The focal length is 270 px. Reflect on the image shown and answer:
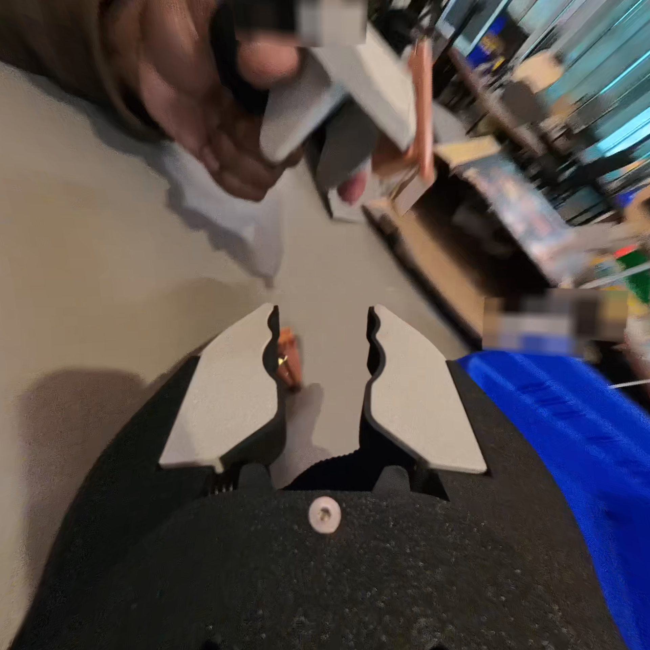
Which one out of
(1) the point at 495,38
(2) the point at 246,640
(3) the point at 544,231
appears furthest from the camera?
(1) the point at 495,38

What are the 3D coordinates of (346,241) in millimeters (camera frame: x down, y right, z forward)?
(-88, 23, 290)

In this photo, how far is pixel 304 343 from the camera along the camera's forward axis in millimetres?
213

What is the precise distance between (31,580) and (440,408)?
0.553 ft

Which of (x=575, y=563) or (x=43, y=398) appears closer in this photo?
(x=575, y=563)

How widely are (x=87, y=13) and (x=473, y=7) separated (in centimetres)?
202.6

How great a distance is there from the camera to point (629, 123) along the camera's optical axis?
169.58 inches

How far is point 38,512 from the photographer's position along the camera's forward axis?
0.115 meters

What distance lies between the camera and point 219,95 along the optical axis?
0.151 m

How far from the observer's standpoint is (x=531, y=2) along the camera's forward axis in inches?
174.22

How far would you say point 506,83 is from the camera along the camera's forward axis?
80.40 inches

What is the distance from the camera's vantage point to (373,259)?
0.301 meters

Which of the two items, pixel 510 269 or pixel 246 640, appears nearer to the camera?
pixel 246 640

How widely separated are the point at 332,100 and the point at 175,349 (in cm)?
15.1

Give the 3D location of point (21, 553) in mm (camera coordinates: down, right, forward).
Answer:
(91, -120, 108)

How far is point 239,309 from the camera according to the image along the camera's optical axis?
197 mm

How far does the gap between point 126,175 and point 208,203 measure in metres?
0.055

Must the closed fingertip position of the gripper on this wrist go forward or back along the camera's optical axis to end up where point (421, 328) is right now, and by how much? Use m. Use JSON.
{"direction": "forward", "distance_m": 0.147}

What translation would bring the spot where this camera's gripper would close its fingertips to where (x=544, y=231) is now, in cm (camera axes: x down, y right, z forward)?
(-12.8, 32.0, 25.2)

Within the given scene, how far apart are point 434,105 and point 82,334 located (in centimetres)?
87.2

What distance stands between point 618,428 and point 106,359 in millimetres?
376

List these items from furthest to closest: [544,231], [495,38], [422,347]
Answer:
[495,38], [544,231], [422,347]

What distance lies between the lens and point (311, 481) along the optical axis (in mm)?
172

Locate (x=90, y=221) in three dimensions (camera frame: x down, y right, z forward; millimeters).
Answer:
(-65, -148, 172)

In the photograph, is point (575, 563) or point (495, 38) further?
point (495, 38)

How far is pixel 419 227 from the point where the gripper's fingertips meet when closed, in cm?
29.5

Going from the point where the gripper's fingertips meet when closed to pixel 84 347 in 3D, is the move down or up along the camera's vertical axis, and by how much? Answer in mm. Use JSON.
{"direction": "down", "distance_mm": 20}
